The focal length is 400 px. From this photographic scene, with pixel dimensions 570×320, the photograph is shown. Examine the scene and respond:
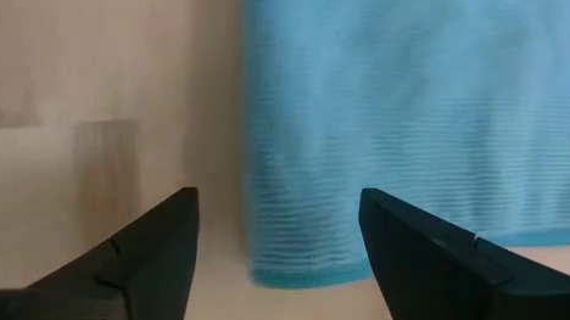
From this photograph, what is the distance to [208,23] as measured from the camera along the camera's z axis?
118 millimetres

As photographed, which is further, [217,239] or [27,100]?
[217,239]

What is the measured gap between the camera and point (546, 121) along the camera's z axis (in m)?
0.165

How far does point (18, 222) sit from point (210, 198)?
5.3cm

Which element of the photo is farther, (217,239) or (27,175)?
(217,239)

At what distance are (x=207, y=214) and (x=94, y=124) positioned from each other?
0.043 m

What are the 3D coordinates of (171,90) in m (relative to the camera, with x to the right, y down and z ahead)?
(-0.034, -0.021, 0.115)

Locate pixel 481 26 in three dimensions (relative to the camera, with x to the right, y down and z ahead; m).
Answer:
(0.073, -0.050, 0.151)

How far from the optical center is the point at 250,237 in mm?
125

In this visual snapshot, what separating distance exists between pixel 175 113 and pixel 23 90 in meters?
0.042

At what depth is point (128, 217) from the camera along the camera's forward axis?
114 mm

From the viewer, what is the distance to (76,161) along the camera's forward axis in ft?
0.351

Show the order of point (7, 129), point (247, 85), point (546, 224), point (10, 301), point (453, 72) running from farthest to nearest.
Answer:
1. point (546, 224)
2. point (453, 72)
3. point (247, 85)
4. point (7, 129)
5. point (10, 301)

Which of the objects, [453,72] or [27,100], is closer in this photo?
[27,100]

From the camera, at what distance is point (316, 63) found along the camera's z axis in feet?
0.420

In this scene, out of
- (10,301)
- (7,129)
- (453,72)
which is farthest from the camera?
(453,72)

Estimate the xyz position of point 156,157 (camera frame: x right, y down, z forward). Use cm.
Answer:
(-3.8, -0.1, 11.5)

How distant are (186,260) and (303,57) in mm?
73

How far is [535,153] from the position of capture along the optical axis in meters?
0.164

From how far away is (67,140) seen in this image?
0.106 meters

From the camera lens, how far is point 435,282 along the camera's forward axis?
0.252ft

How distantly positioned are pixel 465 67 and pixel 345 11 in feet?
0.171

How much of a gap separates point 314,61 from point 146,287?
0.089 meters
